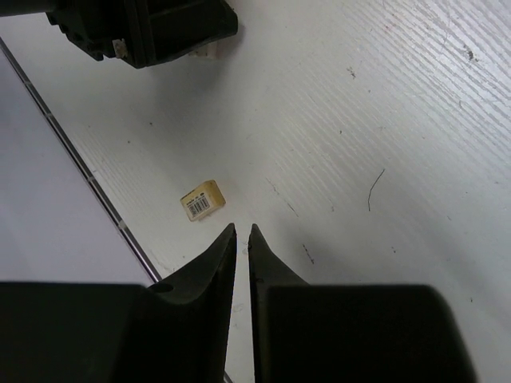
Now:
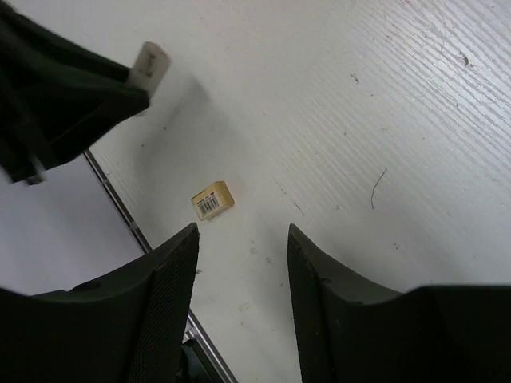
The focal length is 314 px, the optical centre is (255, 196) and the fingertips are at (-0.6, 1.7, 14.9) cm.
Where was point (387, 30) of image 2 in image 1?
[386, 20]
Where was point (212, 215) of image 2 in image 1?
[203, 216]
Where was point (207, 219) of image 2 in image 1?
[197, 219]
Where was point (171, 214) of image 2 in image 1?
[160, 214]
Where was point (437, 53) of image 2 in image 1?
[439, 46]
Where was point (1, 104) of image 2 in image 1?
out of view
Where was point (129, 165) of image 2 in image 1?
[116, 162]
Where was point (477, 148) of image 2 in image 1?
[480, 149]
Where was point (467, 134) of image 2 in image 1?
[470, 134]
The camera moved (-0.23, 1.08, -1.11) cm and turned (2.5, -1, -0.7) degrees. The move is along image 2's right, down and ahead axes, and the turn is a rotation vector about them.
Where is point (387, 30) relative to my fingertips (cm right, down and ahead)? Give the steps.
Same point in image 1: (386, 20)
Lens distortion: small
Without the rotation = (386, 20) rotated by (-2.5, 1, 0.7) degrees = (391, 38)
Shift in y = 38 - 30 = 8 px, too small to triangulate
Depth by eye ~ 19.5 cm
Right of the camera = (x - centre x) * depth / focal length = (387 - 255) * 19.5 / 314 = 8.2 cm
Down from the camera = (y - centre y) * depth / focal length = (30 - 196) * 19.5 / 314 = -10.3 cm
Offset = (right, down, depth) - fingertips = (8.2, -10.3, 19.5) - (-0.6, 1.7, 14.9) = (8.8, -12.0, 4.6) cm
Is that point where the fingertips would close? no
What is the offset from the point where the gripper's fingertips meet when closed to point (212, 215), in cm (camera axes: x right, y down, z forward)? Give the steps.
Same point in image 1: (203, 216)
Lens distortion: small
Without the rotation = (203, 216) rotated by (-2.5, 1, 0.7) degrees = (208, 229)
Shift in y = 229 - 215 = 14 px
Pixels from centre = 229 - 196 = 33 px
Depth = (focal length * move down - pixels from centre * move ahead) / shift = (314 * 1.08 - 33 * (-1.11)) / 14 = (339.12 - (-36.63)) / 14 = 375.75 / 14 = 26.8 cm
Right of the camera = (x - centre x) * depth / focal length = (212 - 255) * 26.8 / 314 = -3.7 cm
Down from the camera = (y - centre y) * depth / focal length = (215 - 196) * 26.8 / 314 = 1.6 cm
Offset = (right, down, depth) - fingertips = (-3.7, 1.6, 26.8) - (-0.6, 1.7, 14.9) = (-3.1, -0.1, 11.9) cm
Is that point where the fingertips would close? no
